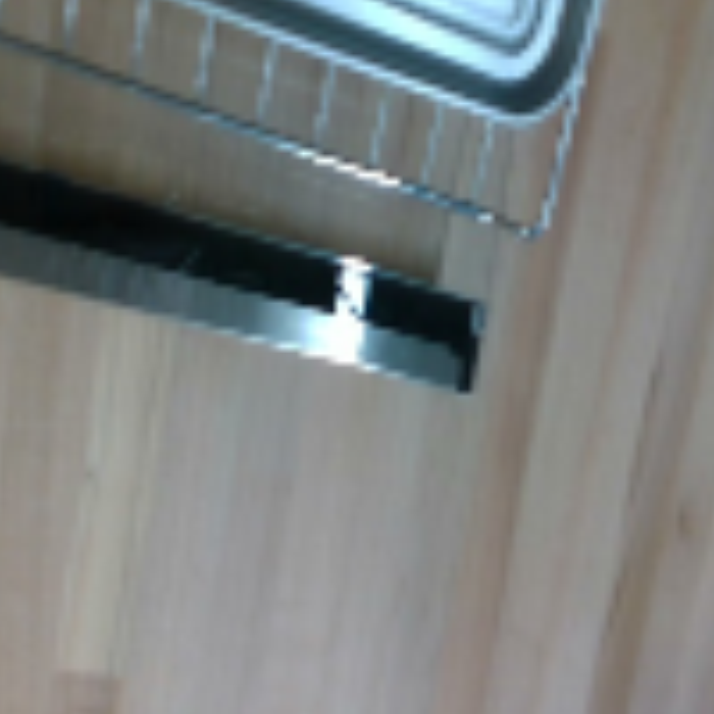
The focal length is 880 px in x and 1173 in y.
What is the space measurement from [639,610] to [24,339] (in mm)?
325

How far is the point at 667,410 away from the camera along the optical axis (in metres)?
0.449

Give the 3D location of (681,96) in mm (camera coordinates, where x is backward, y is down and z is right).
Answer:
(-410, -92, 152)

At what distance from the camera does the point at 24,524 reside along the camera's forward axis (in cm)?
40.3

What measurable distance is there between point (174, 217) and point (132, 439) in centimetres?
8.4

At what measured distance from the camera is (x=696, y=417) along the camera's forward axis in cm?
45.4

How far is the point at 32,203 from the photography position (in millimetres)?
358

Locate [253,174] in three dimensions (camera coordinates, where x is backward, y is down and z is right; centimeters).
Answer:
(-37.6, -5.8, -4.4)

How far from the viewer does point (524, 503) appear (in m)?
0.446

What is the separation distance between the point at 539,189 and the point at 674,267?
3.25 inches

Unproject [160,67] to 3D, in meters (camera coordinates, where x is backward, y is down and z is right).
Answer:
(-0.356, -0.086, -0.078)

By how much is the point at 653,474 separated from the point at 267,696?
0.216 metres

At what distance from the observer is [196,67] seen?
35.7 cm

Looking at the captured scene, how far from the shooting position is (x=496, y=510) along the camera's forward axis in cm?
45.3

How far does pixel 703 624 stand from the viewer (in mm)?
484

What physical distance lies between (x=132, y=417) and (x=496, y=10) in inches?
8.20

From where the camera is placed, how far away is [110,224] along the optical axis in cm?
36.6

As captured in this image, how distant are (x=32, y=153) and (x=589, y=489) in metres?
0.287
